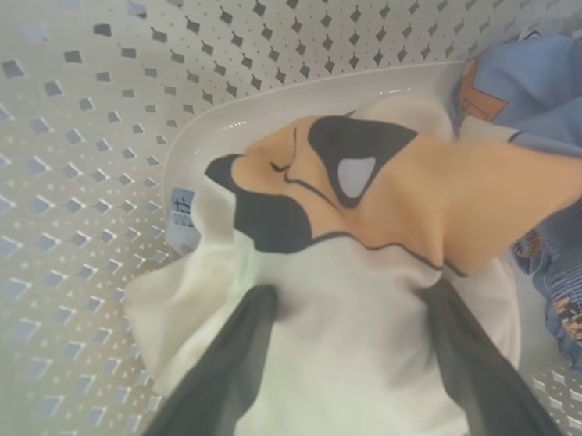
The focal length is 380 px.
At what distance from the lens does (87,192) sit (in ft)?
0.483

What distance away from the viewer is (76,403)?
12.6 centimetres

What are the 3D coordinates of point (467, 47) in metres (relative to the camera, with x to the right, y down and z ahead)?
(0.089, -0.087, 0.188)

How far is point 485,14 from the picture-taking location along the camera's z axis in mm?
169

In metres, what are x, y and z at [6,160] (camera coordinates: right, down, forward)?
(-0.078, -0.016, 0.122)

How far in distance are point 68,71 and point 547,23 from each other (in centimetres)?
19.3

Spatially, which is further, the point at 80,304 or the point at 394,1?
the point at 394,1

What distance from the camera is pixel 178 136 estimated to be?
7.69 inches

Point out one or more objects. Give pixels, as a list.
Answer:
- cream garment (346, 373)

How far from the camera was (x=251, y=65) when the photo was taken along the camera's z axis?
19.4 centimetres

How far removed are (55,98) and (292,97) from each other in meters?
0.111

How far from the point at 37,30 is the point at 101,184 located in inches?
2.01

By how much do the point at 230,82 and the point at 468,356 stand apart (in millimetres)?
171

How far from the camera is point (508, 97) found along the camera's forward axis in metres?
0.165

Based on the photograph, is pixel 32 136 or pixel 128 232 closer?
pixel 32 136

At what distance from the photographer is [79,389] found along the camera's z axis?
0.422ft

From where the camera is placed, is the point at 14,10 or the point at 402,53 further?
the point at 402,53

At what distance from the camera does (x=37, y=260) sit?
127 millimetres
